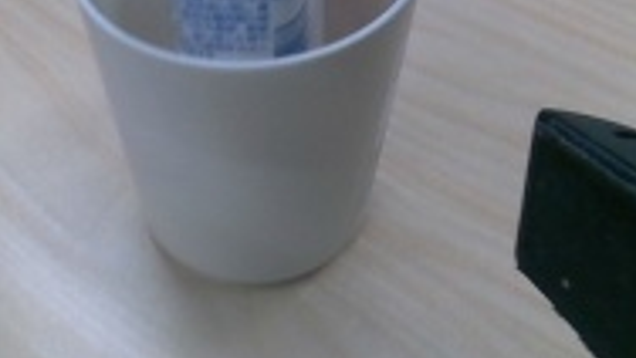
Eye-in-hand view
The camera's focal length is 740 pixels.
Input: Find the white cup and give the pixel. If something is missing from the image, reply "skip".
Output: (x=248, y=106)
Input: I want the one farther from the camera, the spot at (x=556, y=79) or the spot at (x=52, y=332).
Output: The spot at (x=556, y=79)
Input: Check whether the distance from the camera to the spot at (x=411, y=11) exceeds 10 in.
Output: No
